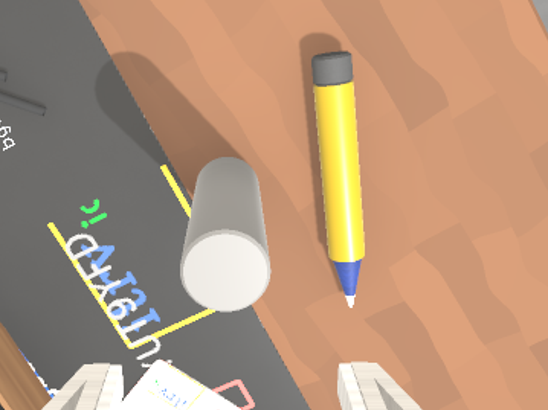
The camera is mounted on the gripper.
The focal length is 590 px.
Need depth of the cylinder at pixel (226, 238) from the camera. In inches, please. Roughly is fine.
6 inches
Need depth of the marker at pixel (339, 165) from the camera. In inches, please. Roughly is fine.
9 inches
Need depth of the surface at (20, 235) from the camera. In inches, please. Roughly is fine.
9 inches
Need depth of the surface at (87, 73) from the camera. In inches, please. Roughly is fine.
9 inches
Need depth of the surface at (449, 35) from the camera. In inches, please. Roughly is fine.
9 inches
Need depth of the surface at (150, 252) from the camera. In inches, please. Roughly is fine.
10 inches
